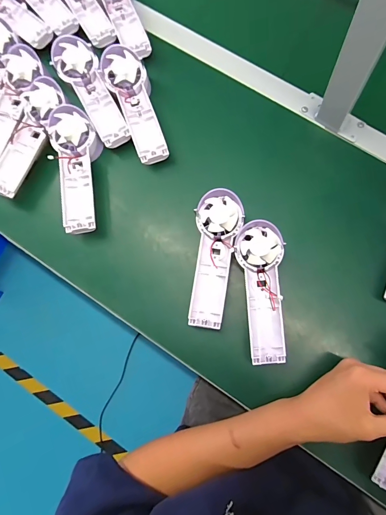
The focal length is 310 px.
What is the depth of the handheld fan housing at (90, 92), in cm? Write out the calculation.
Endpoints: (59, 36), (122, 144)
Actual size ≈ 18.6 cm
Apparent size = √((122 - 59)² + (144 - 36)²) = 125 px
Depth = focal length · actual size / apparent size = 310 · 18.6 / 125 = 46.1 cm
